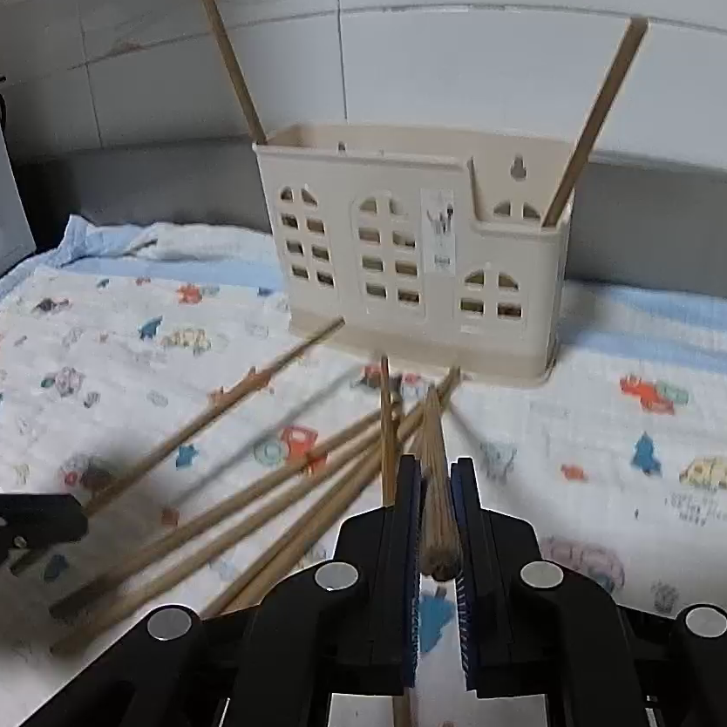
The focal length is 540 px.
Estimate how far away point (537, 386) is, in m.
0.335
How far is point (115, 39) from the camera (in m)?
0.436
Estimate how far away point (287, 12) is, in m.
0.385
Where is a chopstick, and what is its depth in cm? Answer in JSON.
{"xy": [175, 538], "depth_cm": 24.5}
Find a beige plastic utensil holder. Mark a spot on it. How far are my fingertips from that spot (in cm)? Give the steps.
Where the fingertips would meet: at (432, 486), depth ≈ 12.9 cm
Beige plastic utensil holder: at (412, 234), depth ≈ 29.8 cm
Forward = object depth - fingertip depth = 29.8 - 12.9 = 16.9 cm
Right of the fingertips ≈ -1.0 cm
Down from the fingertips ≈ -9.5 cm
Total distance = √(forward² + right² + down²) = √(16.9² + (-1.0)² + (-9.5)²) = 19.4 cm
